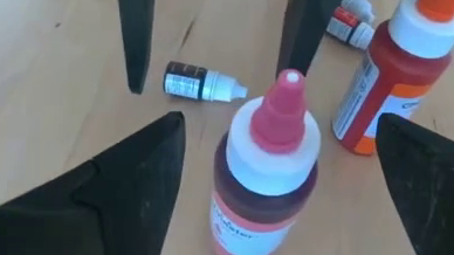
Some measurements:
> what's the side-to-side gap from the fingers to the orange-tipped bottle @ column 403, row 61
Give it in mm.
right 54
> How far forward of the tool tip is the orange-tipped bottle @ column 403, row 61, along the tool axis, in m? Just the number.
0.06
